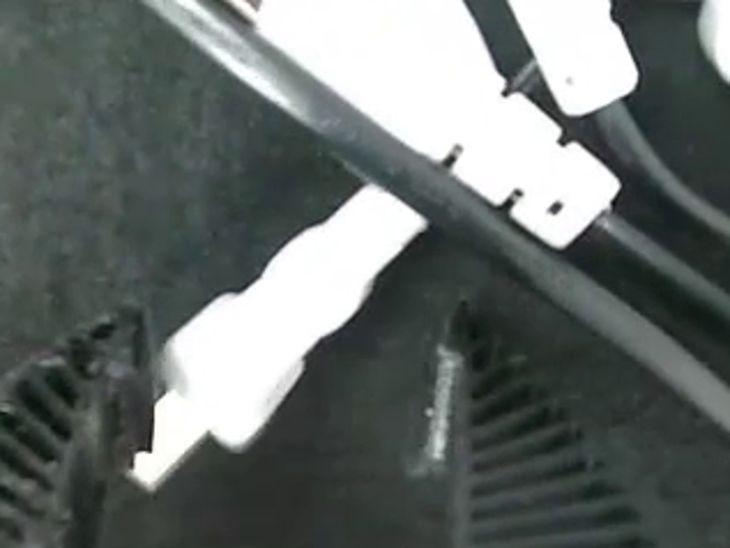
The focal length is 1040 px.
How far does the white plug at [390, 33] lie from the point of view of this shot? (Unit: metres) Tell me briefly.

0.109 metres, roughly.

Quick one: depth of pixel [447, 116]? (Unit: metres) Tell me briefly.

Estimated at 0.112 metres.

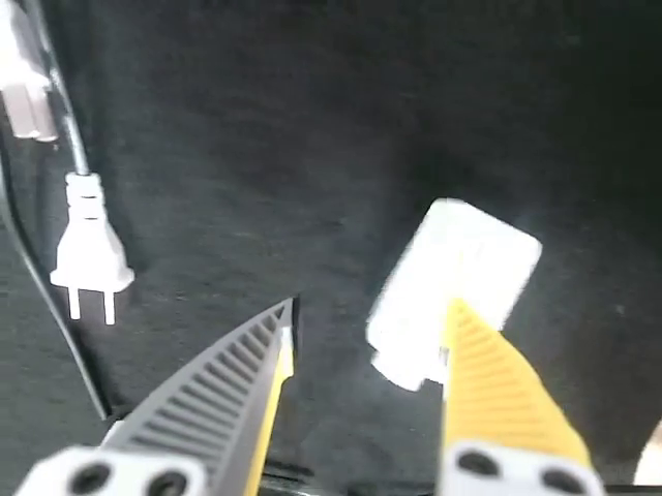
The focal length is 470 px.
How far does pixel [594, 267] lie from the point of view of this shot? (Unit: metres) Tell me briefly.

0.153 metres, roughly.

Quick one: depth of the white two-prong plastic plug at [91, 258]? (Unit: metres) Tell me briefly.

Estimated at 0.162 metres.

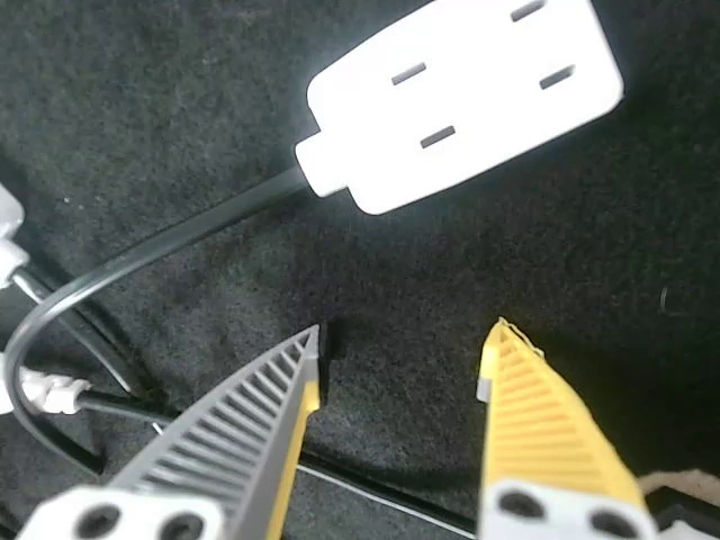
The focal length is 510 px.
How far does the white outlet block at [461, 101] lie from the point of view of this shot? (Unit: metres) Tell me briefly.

0.091 metres, roughly.

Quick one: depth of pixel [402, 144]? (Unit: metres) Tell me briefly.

Estimated at 0.094 metres.

